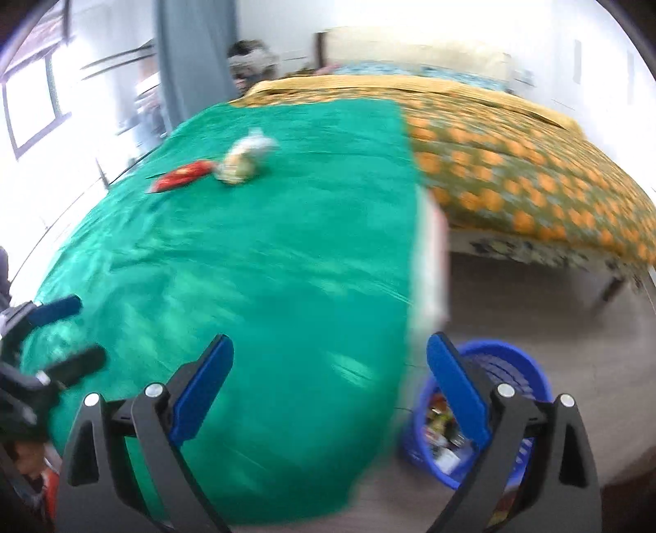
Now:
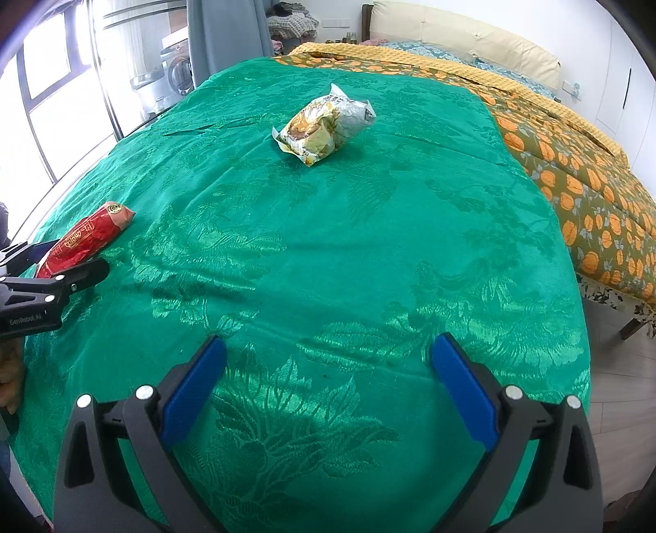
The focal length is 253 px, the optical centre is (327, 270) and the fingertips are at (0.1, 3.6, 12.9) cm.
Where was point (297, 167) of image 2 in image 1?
[230, 188]
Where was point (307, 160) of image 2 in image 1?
[237, 182]
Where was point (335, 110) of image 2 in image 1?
[248, 146]
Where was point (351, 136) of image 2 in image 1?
[262, 161]
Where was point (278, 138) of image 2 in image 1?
[221, 171]
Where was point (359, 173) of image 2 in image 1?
[268, 186]
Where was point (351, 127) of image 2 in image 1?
[261, 156]
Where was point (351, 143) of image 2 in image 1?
[265, 166]
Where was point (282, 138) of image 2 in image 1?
[221, 171]
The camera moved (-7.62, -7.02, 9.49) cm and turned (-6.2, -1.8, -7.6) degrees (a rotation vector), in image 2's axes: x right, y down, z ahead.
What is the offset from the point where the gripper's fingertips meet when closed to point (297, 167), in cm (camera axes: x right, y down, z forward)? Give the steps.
In image 1: (230, 188)
Lens distortion: too large to triangulate
Depth by eye ≈ 20.0 cm
Right of the camera ≈ -2.6 cm
Down from the camera ≈ -8.7 cm
Offset = (right, down, depth) - fingertips = (-2.6, -8.7, 20.0) - (0.1, 3.6, 12.9) = (-2.7, -12.3, 7.1) cm
Is that point where the fingertips would close? no
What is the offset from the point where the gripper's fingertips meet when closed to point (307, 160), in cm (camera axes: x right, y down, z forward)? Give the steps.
In image 1: (237, 182)
Lens distortion: too large to triangulate
Depth by eye ≈ 19.4 cm
Right of the camera ≈ -1.7 cm
Down from the camera ≈ -9.2 cm
Offset = (right, down, depth) - fingertips = (-1.7, -9.2, 19.4) - (0.1, 3.6, 12.9) = (-1.8, -12.8, 6.5) cm
Is that point where the fingertips would close? no
